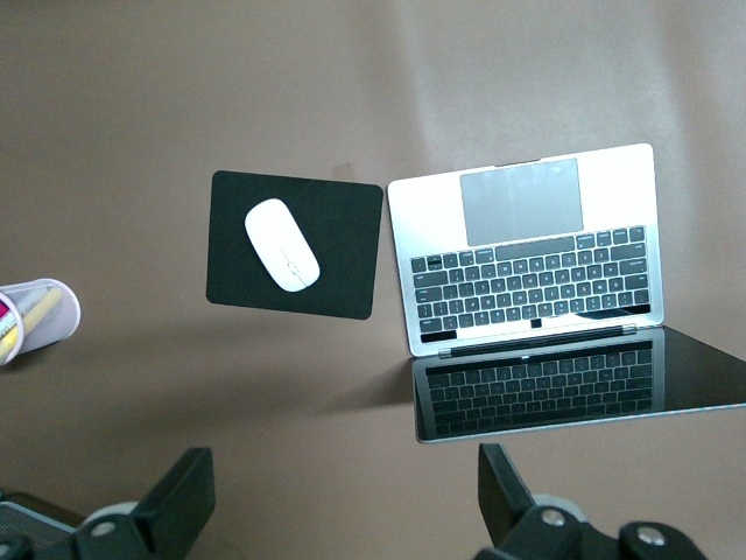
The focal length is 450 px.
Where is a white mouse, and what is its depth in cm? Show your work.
Pixel: (281, 244)
Endpoints: (257, 204), (304, 289)
Size in the image = √((304 − 257)² + (289 − 204)²) = 97 px
True size ≈ 11.2 cm
Depth = focal length × true size ÷ size in the image = 450 × 11.2 ÷ 97 = 52.0 cm
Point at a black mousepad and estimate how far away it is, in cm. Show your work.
Pixel: (337, 251)
Endpoints: (208, 236), (377, 253)
Size in the image = √((377 − 208)² + (253 − 236)²) = 170 px
True size ≈ 20.5 cm
Depth = focal length × true size ÷ size in the image = 450 × 20.5 ÷ 170 = 54.3 cm
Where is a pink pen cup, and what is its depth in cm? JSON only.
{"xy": [41, 315], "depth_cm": 51.9}
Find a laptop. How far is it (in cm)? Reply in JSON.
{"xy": [532, 274], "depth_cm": 52.9}
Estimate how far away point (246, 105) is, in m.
0.527
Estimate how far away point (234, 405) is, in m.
0.572
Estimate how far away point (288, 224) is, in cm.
52.1
